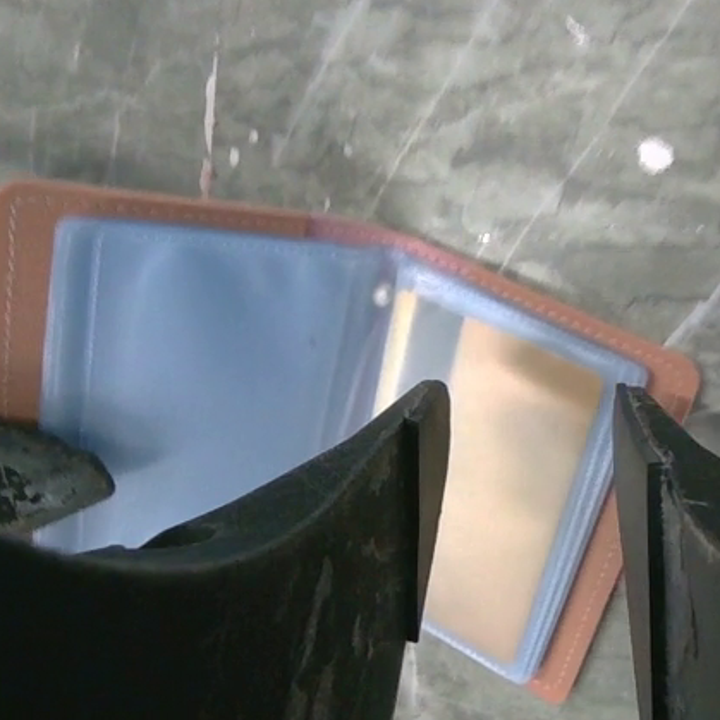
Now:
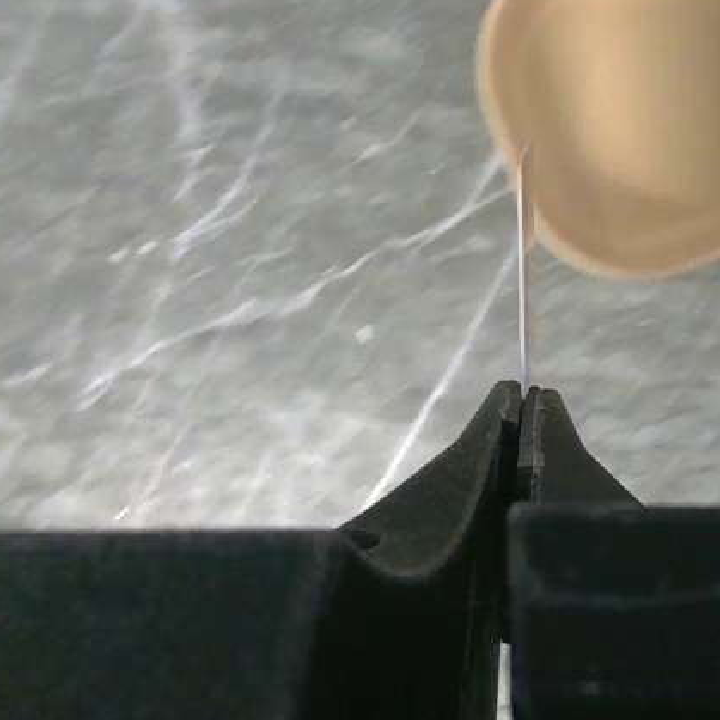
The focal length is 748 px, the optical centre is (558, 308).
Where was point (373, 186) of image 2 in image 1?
out of view
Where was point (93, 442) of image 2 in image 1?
out of view
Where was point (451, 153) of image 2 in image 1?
out of view
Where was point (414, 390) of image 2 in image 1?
out of view
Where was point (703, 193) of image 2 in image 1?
out of view
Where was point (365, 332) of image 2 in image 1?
out of view
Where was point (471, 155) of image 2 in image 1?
out of view
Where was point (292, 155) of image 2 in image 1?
out of view
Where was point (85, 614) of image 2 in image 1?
on the gripper
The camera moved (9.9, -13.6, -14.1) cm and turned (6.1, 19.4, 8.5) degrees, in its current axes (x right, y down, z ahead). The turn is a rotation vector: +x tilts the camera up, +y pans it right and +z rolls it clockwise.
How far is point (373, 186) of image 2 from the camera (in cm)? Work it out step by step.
Match in image 1: out of view, so can't triangulate
Estimated depth: about 26.6 cm
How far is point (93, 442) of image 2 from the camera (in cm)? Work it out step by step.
Match in image 1: out of view, so can't triangulate
Estimated depth: about 28.3 cm
